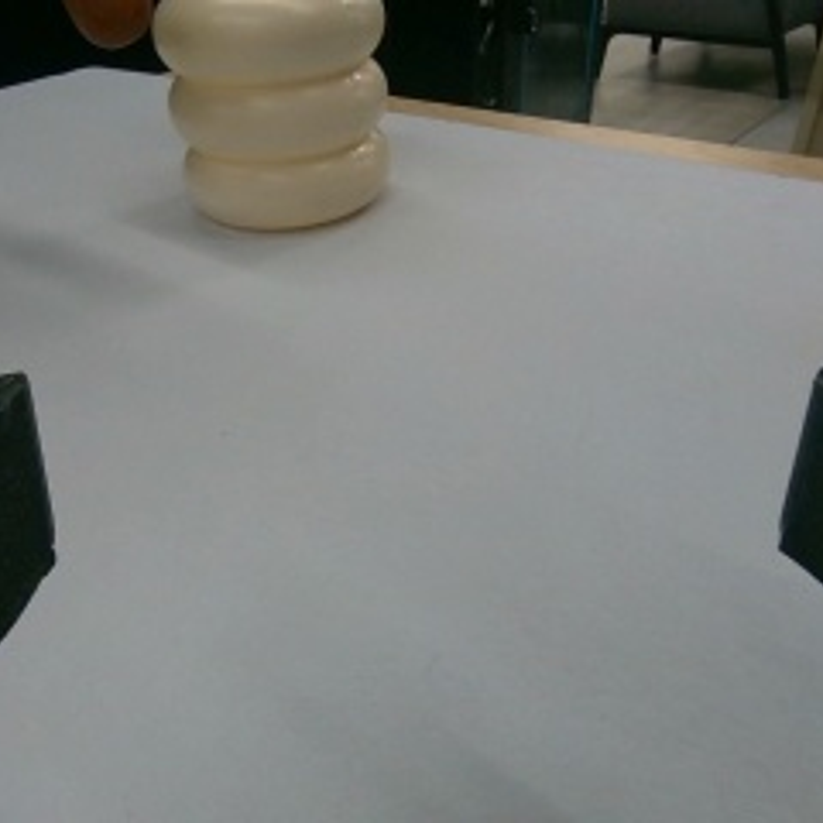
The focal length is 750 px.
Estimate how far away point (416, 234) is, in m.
0.344
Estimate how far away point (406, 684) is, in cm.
15.6
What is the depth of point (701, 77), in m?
3.286
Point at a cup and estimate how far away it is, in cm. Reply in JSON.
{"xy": [279, 111], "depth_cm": 31.8}
